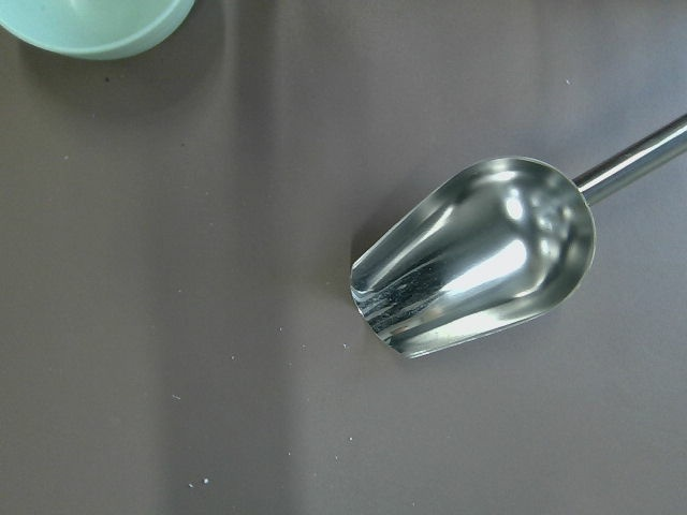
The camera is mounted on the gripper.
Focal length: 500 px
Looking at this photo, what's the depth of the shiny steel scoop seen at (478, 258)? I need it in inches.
about 11.7 in

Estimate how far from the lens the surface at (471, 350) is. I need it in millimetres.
about 327 mm

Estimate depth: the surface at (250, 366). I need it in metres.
about 0.330 m

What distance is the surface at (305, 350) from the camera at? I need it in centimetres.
about 32.9 cm

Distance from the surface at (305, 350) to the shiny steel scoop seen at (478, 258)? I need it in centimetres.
about 12.7 cm

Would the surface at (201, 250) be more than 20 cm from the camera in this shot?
yes

